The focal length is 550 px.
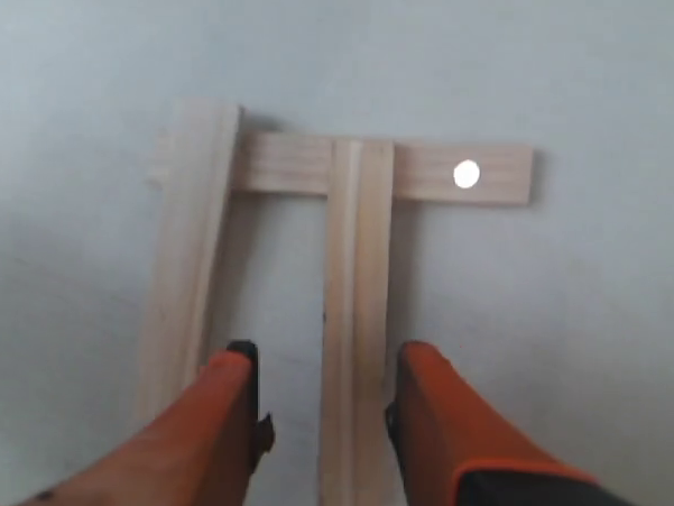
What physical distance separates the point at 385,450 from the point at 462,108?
10.1 cm

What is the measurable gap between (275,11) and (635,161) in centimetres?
11.2

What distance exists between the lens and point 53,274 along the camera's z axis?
16.9cm

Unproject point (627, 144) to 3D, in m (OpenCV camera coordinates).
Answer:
(0.082, -0.031, 0.157)

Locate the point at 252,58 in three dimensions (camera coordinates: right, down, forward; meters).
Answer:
(-0.025, -0.058, 0.162)

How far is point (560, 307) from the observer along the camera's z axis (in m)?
0.16

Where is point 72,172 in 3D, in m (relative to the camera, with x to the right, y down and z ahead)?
(-0.080, -0.024, 0.167)

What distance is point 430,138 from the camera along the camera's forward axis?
0.525 ft

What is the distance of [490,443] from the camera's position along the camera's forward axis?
80mm

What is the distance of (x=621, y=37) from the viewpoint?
0.510 feet

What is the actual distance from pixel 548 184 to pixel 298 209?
7.2 centimetres

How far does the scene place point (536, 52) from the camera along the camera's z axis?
15.7 centimetres

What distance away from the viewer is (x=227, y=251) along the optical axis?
0.544 ft

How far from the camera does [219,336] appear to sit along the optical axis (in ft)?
0.55

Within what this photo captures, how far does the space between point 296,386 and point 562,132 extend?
0.349 feet

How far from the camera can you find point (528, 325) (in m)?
0.16

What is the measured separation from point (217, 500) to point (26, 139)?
0.444 feet

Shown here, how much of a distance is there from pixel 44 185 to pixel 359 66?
3.99 inches
